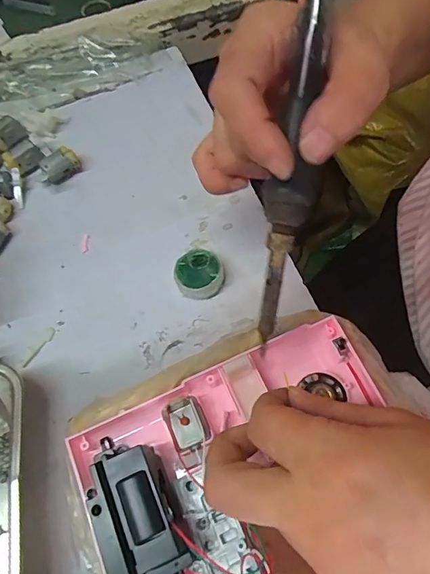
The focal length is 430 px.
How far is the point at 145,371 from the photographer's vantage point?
28.6cm

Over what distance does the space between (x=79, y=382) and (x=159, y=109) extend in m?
0.241

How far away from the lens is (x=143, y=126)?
0.378 m

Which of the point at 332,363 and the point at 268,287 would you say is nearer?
the point at 268,287

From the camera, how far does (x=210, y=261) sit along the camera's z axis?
0.977ft

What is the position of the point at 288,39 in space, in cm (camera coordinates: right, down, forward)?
(3.2, -10.7, 18.7)

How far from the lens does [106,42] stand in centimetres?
39.8

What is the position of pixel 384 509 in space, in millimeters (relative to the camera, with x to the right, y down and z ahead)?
(61, 80, 150)

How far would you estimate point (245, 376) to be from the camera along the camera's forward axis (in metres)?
0.240

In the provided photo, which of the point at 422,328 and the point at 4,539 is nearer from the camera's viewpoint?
the point at 4,539

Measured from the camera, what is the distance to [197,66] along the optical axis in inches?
17.78

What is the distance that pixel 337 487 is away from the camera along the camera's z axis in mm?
155

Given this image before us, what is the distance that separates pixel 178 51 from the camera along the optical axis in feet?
1.358

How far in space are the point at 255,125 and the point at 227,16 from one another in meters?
0.312

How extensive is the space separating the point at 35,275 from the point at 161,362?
11.6cm

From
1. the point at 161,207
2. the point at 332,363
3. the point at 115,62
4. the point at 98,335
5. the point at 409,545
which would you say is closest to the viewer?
the point at 409,545

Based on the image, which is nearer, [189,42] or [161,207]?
[161,207]

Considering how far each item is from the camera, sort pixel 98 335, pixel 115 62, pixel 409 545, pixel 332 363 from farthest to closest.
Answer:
pixel 115 62 > pixel 98 335 > pixel 332 363 > pixel 409 545

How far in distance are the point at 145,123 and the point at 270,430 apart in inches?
11.60

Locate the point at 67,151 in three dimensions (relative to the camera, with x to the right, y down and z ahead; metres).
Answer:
(-0.114, -0.105, 0.344)

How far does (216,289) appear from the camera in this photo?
300 millimetres

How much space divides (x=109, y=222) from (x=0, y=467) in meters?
0.181

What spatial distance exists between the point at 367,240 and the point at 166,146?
267 millimetres
